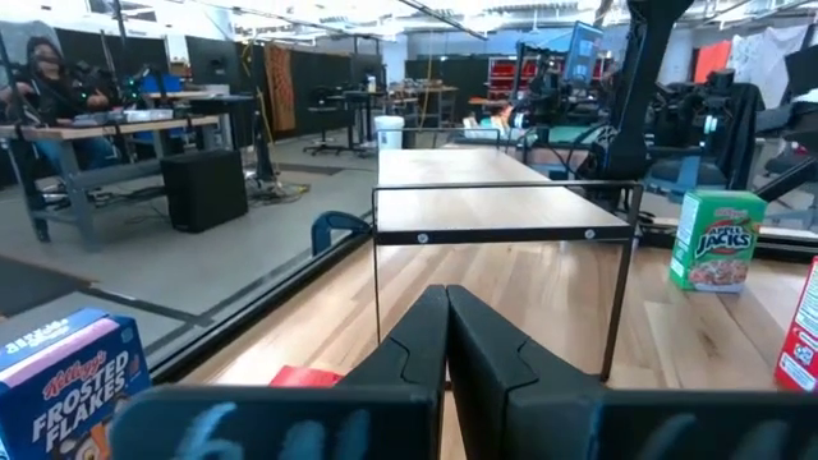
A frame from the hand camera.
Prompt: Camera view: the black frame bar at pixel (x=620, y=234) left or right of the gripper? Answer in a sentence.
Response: Horizontally, the black frame bar at pixel (x=620, y=234) is offset from the gripper to the right.

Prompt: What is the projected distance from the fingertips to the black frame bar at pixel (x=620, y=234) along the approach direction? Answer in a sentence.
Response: The black frame bar at pixel (x=620, y=234) lies ahead of the gripper tips, along the gripper axis, by 20.1 centimeters.

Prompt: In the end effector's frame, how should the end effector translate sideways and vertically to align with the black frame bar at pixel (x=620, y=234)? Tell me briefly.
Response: Shift 14.9 centimeters right and 5.3 centimeters down.

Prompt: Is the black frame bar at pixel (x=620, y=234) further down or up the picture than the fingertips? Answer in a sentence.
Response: The black frame bar at pixel (x=620, y=234) is further up in the picture.

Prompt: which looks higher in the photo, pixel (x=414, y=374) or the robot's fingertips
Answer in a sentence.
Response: In the photo, the robot's fingertips appear higher than pixel (x=414, y=374).

